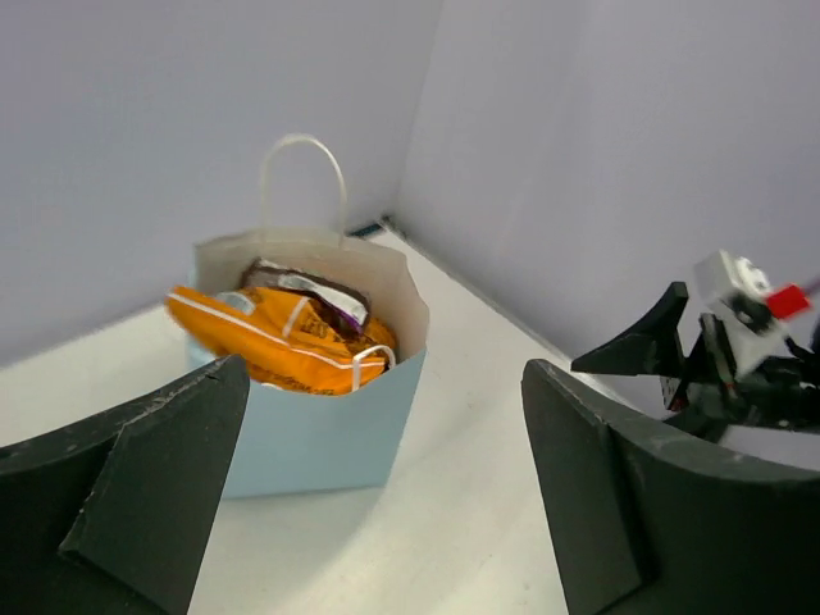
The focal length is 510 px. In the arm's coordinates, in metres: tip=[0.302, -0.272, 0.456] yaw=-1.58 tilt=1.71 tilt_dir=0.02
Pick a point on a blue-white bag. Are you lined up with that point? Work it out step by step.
Blue-white bag: at (303, 442)
Spot straight below the gripper: below the picture
Error right in the picture ≈ -0.023 m
Error up in the picture ≈ 0.159 m
Picture right, in the arm's axes = (cos(yaw), sin(yaw)) = (cos(-1.58), sin(-1.58)) = (-0.009, -1.000)
Picture up, in the arm's axes = (-sin(yaw), cos(yaw)) = (1.000, -0.009)
Move = error right · picture right + error up · picture up = -0.023 · (-0.009, -1.000) + 0.159 · (1.000, -0.009) = (0.159, 0.022) m
New position = tip + move = (0.302, -0.272) + (0.159, 0.022) = (0.461, -0.250) m
Distance to move = √(0.159² + 0.022²) = 0.161 m
Lined up (within 0.02 m)? 0.161 ≥ 0.02, so no
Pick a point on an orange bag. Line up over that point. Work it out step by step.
Orange bag: at (291, 351)
Spot straight below the gripper: below the picture
Error right in the picture ≈ -0.041 m
Error up in the picture ≈ 0.154 m
Picture right, in the arm's axes = (cos(yaw), sin(yaw)) = (cos(-1.58), sin(-1.58)) = (-0.009, -1.000)
Picture up, in the arm's axes = (-sin(yaw), cos(yaw)) = (1.000, -0.009)
Move = error right · picture right + error up · picture up = -0.041 · (-0.009, -1.000) + 0.154 · (1.000, -0.009) = (0.154, 0.040) m
New position = tip + move = (0.302, -0.272) + (0.154, 0.040) = (0.456, -0.232) m
Distance to move = √(0.154² + 0.040²) = 0.159 m
Lined up before moving (within 0.02 m)? 0.159 ≥ 0.02, so no
